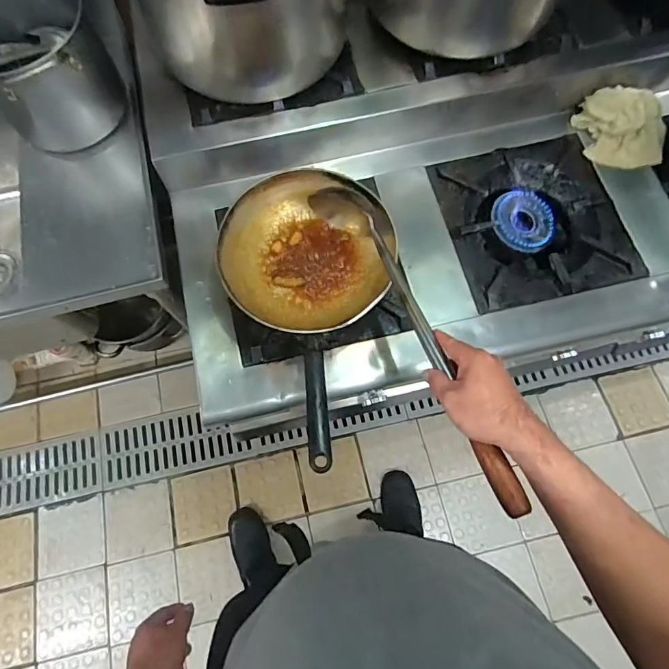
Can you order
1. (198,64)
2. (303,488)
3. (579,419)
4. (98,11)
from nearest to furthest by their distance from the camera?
(198,64) < (98,11) < (303,488) < (579,419)

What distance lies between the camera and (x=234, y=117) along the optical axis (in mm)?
759

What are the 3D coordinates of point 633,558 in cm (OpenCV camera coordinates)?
(25.2, 18.7, 41.6)

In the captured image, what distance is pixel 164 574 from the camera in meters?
1.498

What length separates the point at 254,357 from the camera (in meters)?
0.751

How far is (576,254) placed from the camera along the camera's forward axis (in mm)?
870

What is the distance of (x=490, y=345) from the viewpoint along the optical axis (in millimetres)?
786

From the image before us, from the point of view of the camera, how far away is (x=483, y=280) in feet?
2.653

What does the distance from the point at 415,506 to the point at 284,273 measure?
41.50 inches

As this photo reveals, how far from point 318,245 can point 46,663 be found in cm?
158.8

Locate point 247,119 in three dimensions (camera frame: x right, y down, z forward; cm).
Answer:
(-15.1, -37.5, 74.5)

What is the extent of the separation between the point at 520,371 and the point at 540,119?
0.543m

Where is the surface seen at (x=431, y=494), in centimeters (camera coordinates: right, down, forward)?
(31.3, 51.8, 156.6)

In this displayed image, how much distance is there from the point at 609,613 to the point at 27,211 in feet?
3.284

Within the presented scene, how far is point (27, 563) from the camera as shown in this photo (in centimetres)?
151.4

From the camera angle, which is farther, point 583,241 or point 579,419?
point 579,419

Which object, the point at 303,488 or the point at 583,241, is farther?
the point at 303,488

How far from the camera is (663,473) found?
5.498ft

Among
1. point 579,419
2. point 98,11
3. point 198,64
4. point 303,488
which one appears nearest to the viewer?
point 198,64

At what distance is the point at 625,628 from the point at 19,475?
183.4 centimetres

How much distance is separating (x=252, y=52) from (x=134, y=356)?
4.298ft

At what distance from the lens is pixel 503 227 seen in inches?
34.41

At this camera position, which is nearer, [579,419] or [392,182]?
[392,182]
